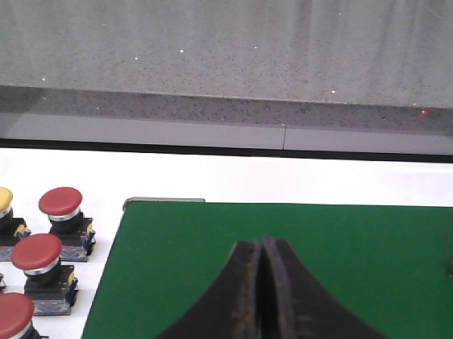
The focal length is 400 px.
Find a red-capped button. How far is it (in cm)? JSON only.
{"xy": [60, 201], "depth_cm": 37.9}
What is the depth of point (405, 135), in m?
0.580
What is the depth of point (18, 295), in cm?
29.6
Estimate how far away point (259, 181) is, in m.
0.544
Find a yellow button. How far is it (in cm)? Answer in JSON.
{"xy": [6, 195], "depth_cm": 38.2}
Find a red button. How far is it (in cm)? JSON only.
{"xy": [17, 306], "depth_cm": 29.0}
